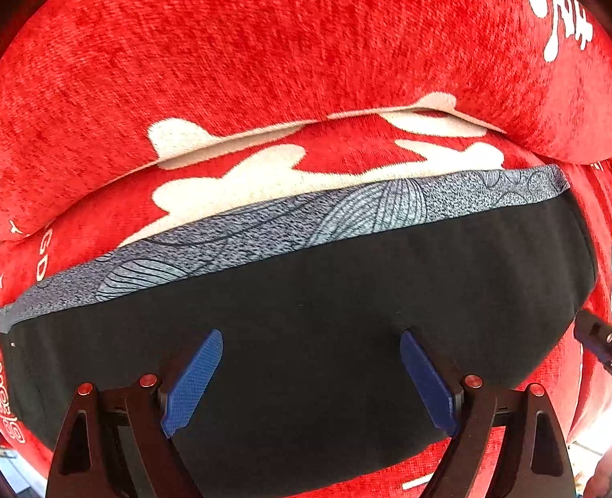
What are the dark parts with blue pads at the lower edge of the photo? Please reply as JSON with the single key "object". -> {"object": "gripper fingers"}
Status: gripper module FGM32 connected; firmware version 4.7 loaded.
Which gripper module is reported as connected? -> FGM32
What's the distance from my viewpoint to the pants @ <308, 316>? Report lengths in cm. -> Looks like 13.8 centimeters.
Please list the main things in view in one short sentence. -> A black garment with a patterned grey band, red fabric with cream designs, and dark gripper fingers with blue pads are in view.
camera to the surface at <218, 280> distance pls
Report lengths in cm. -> About 14.8 centimeters.
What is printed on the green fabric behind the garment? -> The fabric is red, with cream designs.
